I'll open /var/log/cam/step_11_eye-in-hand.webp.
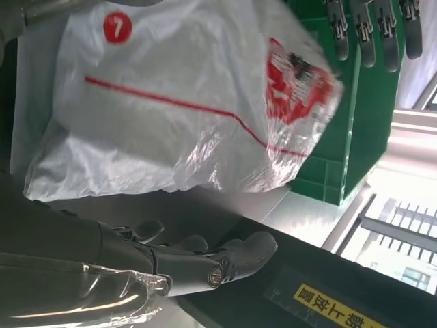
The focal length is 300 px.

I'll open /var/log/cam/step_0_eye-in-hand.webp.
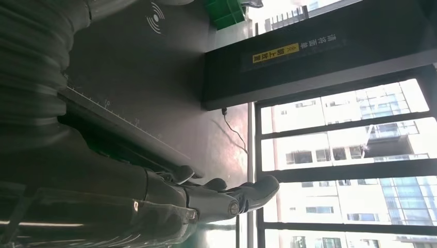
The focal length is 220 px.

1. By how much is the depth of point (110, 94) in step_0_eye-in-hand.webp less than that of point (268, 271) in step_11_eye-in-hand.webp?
72 mm
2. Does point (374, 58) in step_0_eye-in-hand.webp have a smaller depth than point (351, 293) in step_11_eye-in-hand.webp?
no
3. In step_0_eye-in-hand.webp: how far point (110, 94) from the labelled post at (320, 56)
333 mm
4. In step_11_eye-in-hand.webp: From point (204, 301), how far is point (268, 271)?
78 mm
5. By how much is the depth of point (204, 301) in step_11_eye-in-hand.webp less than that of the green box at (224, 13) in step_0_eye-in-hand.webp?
283 mm
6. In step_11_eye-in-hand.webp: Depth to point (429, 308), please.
256 mm
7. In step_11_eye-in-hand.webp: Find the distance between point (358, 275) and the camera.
296 mm
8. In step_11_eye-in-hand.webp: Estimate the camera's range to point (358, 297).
278 mm
